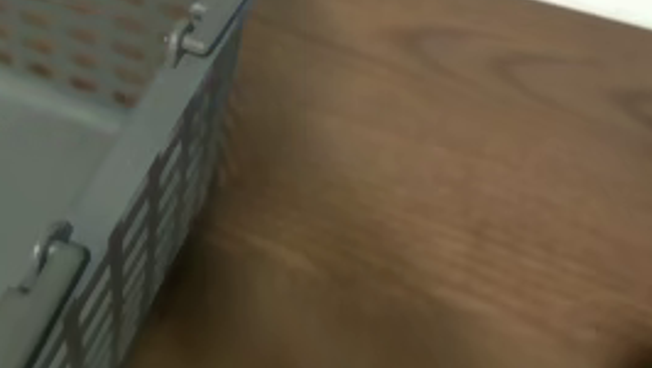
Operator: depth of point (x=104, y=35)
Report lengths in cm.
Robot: around 52.5 cm
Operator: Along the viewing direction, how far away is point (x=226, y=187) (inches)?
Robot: around 23.3 in
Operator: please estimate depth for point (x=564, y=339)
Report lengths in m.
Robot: around 0.557 m
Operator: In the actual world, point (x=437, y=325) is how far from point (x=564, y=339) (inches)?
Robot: around 3.4 in
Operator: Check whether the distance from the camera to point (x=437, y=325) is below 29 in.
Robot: yes
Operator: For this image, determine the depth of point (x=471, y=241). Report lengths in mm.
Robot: around 592 mm
